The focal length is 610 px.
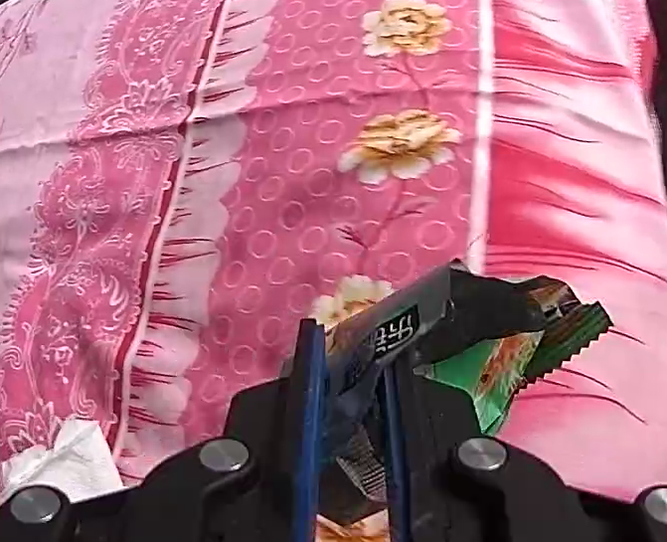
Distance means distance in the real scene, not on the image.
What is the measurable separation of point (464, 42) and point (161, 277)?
0.21 meters

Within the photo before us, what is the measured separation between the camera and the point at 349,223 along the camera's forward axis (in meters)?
0.28

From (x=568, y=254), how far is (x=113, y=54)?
37.4 centimetres

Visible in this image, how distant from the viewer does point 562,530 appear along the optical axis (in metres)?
0.07

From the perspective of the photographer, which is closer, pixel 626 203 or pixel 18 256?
pixel 626 203

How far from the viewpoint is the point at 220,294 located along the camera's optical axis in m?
0.30

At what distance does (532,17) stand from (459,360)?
0.835 ft

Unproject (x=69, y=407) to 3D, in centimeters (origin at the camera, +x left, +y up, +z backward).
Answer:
(15.3, -8.3, -32.8)

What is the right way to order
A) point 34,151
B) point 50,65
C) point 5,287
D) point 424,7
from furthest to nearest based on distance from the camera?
1. point 50,65
2. point 34,151
3. point 5,287
4. point 424,7

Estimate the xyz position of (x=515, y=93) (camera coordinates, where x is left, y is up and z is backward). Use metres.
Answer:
(-0.090, 0.086, -0.284)

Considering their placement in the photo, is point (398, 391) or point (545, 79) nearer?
point (398, 391)

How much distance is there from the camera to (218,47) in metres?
0.38

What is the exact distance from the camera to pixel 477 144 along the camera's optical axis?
0.901 ft

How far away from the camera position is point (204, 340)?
30.2 cm

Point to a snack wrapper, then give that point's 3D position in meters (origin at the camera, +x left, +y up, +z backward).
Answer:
(451,329), at (-0.023, -0.012, -0.121)

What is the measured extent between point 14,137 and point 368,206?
354 millimetres

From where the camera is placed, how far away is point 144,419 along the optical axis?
0.30 m

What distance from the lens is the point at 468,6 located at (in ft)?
1.01
